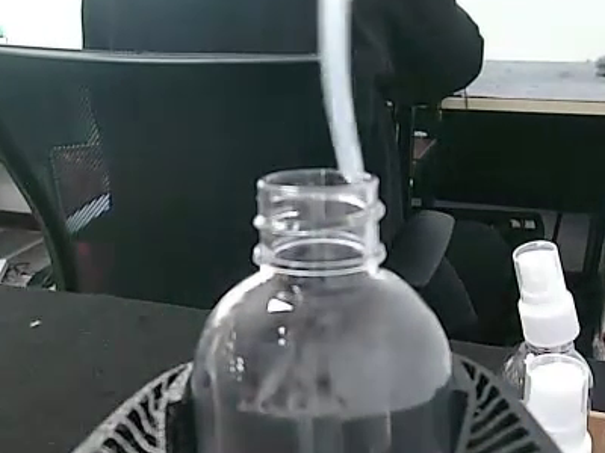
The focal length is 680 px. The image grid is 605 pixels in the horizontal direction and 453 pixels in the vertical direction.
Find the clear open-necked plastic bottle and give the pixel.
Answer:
(319, 403)

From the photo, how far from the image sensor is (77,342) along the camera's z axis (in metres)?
0.469

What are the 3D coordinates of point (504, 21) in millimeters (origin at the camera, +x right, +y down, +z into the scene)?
(486, -491, 1667)

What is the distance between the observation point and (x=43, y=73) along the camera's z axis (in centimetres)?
70.1

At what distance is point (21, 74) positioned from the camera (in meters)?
0.710

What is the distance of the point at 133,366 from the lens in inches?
17.26

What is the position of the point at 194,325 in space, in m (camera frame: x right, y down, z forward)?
(-0.076, 0.070, 0.481)

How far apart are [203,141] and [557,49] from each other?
1.211 meters

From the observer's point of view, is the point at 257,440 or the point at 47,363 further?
the point at 47,363

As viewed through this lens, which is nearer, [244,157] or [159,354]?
[159,354]

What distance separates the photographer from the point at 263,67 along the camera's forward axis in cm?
64.3

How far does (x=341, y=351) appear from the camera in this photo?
0.347ft

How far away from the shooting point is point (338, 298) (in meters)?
0.108

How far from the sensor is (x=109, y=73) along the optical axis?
0.678 meters

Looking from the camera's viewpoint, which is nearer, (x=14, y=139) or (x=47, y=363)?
(x=47, y=363)

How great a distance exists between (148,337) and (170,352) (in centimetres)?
2.5

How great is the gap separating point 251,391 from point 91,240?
0.739m

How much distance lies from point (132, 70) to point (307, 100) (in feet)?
0.558
